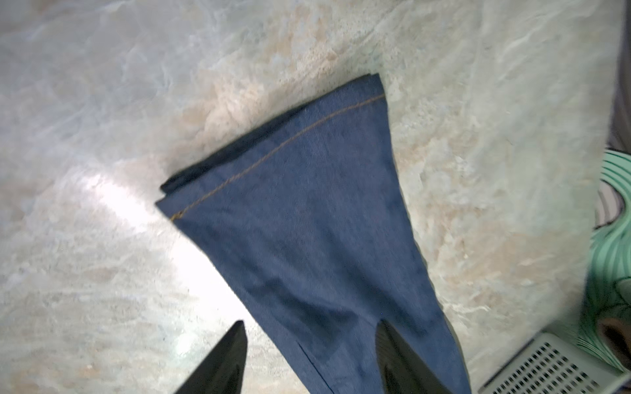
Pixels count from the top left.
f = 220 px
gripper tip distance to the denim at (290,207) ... 9 cm
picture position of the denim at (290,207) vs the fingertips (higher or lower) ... higher
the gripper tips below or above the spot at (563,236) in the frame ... below
